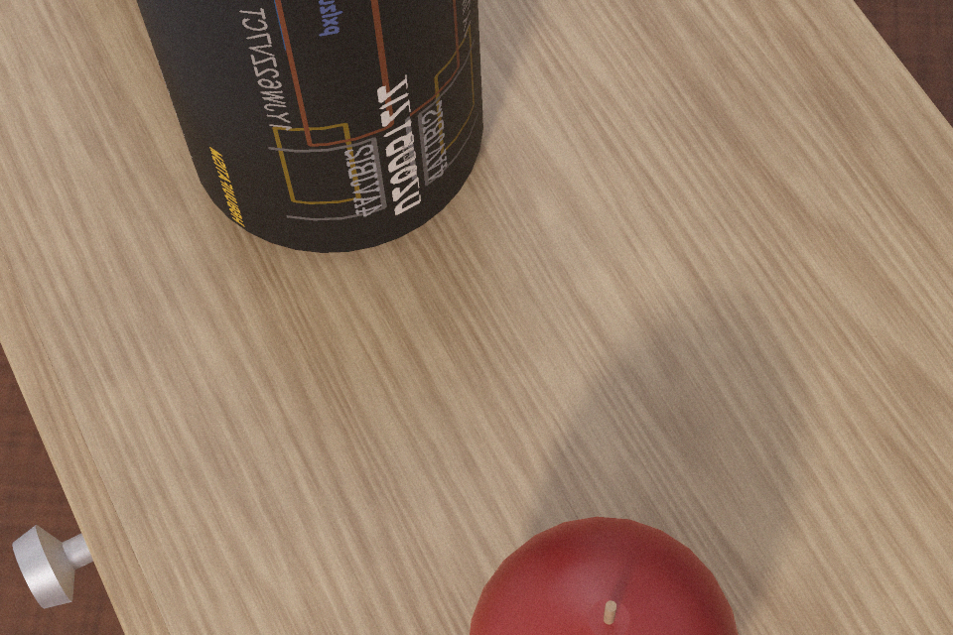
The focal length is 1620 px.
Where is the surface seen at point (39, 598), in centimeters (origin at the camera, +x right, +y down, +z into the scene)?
(-14.1, 9.0, 52.0)

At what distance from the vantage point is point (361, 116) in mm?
411

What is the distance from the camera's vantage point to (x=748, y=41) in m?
0.507

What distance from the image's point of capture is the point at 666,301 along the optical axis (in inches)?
18.39

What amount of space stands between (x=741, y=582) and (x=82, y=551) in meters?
0.222

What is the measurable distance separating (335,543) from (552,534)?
7.7 cm

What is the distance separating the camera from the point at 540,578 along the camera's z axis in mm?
374

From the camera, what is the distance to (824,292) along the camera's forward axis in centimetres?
46.7

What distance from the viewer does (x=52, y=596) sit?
521 mm

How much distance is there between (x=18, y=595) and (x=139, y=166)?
211 mm

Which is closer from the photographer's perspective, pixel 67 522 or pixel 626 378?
pixel 626 378

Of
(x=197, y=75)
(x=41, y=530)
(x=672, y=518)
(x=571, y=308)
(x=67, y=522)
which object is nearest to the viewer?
(x=197, y=75)

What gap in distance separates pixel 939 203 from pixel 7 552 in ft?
1.223

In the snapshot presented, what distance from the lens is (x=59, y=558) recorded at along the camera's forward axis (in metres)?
0.523

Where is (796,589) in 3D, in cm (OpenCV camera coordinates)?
(8.5, 7.2, 42.8)

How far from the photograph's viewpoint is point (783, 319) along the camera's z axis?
46.3cm

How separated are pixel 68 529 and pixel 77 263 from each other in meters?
0.186

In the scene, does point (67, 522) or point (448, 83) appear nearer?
point (448, 83)

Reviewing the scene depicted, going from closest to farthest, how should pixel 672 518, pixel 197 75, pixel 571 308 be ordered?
1. pixel 197 75
2. pixel 672 518
3. pixel 571 308

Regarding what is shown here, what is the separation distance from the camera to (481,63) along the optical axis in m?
0.506

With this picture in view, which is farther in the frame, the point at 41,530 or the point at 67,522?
the point at 67,522

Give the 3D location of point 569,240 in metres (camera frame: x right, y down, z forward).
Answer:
(0.027, -0.023, 0.477)

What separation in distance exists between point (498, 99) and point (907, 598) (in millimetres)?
192
